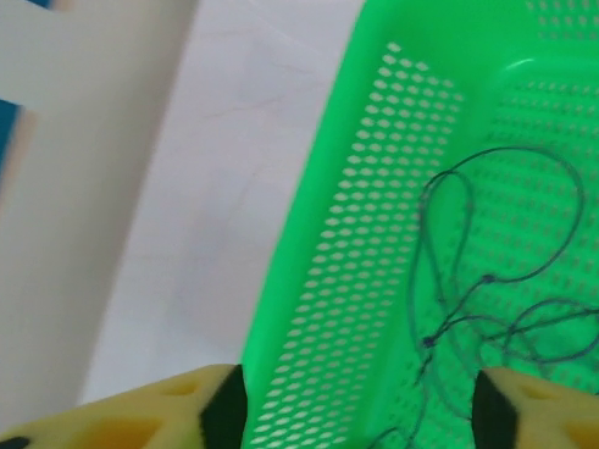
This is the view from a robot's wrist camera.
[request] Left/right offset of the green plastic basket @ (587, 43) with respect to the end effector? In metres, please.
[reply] right by 0.12
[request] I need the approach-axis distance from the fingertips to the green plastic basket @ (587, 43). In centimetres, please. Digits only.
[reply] 21
